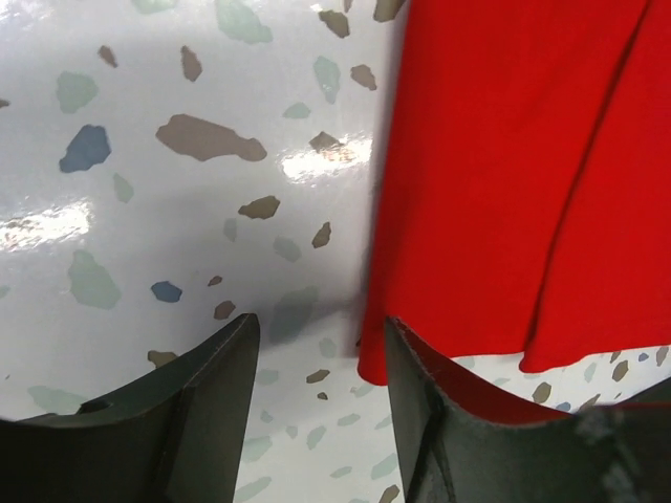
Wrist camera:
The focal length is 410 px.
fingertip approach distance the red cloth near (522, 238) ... 0.045 m
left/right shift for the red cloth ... Right: 0.089 m
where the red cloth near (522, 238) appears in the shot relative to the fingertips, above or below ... Above
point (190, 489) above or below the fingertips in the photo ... Below
